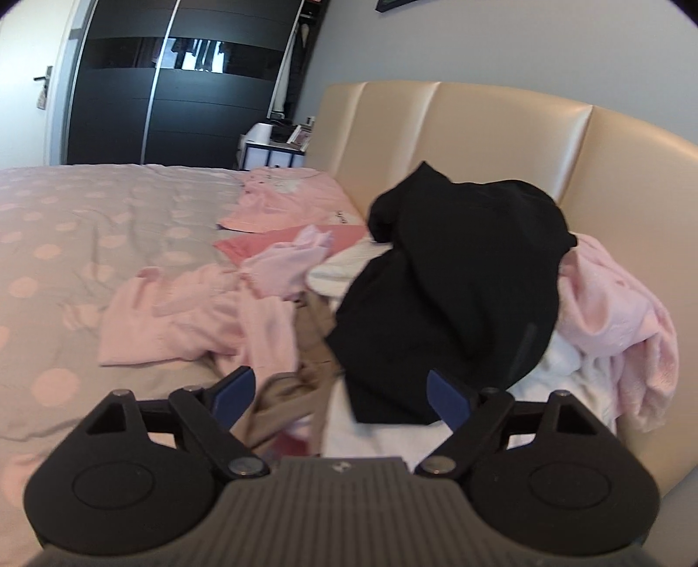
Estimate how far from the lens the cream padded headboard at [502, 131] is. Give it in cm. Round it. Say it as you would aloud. Fifty-six centimetres.
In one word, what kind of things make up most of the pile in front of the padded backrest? Clothes
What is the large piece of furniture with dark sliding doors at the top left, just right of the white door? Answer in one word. Wardrobe
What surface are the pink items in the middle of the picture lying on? They are lying on a bed with a grey cover that has pink polka dots.
